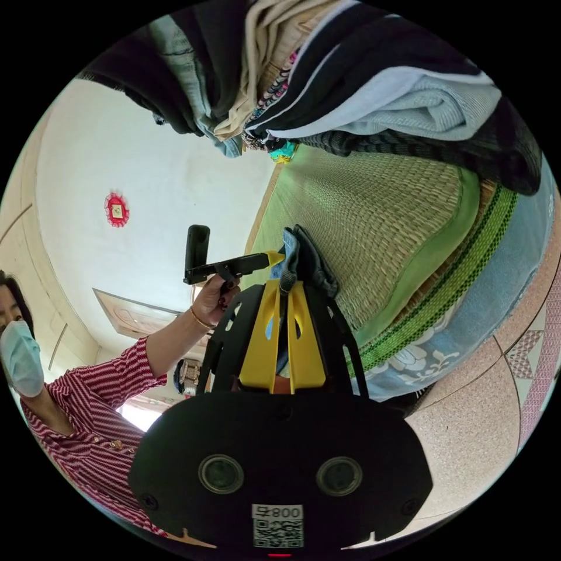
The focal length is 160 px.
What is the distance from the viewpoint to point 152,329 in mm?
2284
